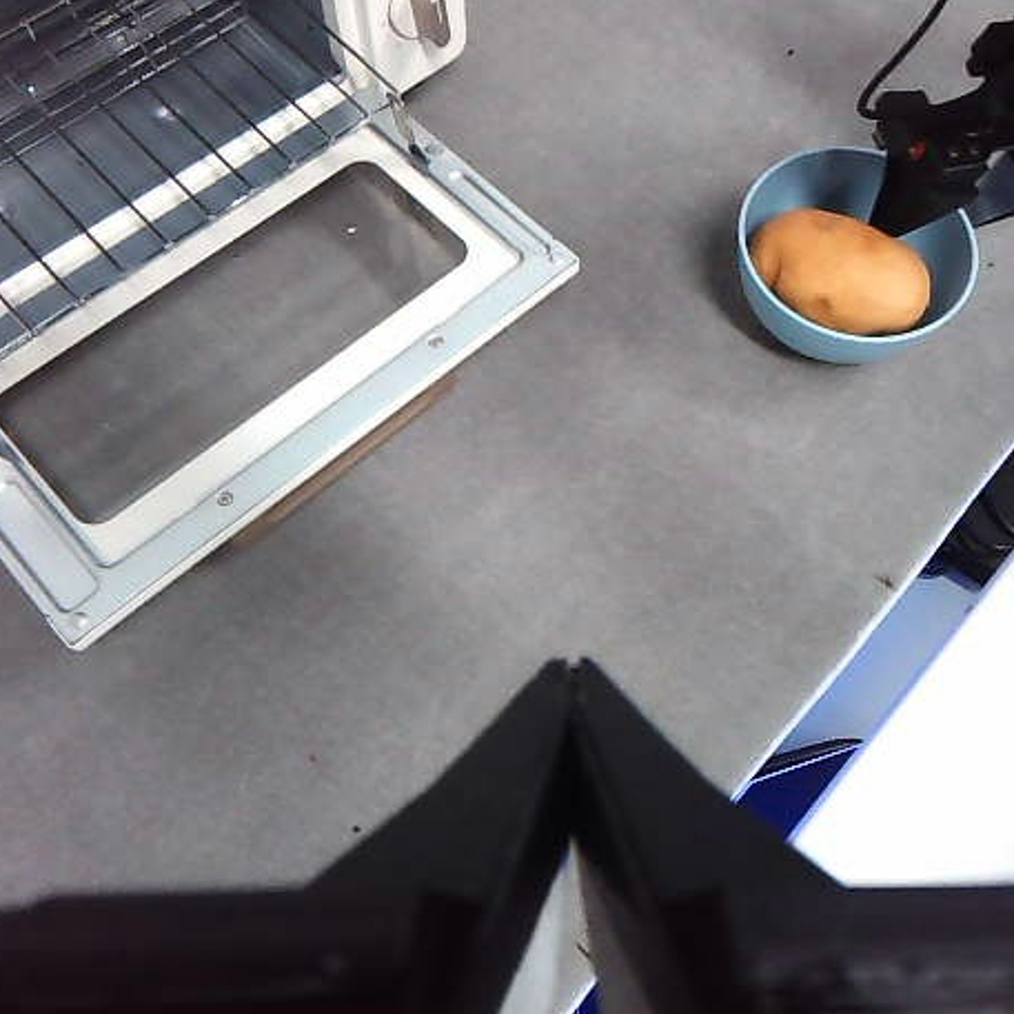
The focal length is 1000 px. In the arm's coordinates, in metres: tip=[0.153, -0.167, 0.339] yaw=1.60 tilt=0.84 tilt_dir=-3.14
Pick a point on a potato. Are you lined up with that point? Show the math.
Potato: at (844, 269)
Going straight down, the gripper lands at: (547, 930)
Error right in the picture: about 0.144 m
Error up in the picture: about 0.297 m
Picture right, in the arm's axes = (cos(yaw), sin(yaw)) = (cos(1.60), sin(1.60)) = (-0.029, 1.000)
Picture up, in the arm's axes = (-sin(yaw), cos(yaw)) = (-1.000, -0.029)
Move = error right * picture right + error up * picture up = 0.144 * (-0.029, 1.000) + 0.297 * (-1.000, -0.029) = (-0.301, 0.135) m
Goal = tip + move = (0.153, -0.167) + (-0.301, 0.135) = (-0.148, -0.032) m
Length of the move = sqrt((-0.301)^2 + 0.135^2) = 0.330 m
Lined up (within 0.02 m)? 0.330 >= 0.02, so no
